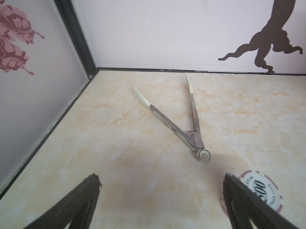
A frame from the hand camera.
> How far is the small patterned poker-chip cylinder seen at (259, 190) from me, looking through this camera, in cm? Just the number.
13.1
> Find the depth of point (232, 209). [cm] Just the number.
8.2
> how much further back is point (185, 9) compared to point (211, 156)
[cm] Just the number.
11.6
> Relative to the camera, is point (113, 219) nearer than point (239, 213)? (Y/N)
N.
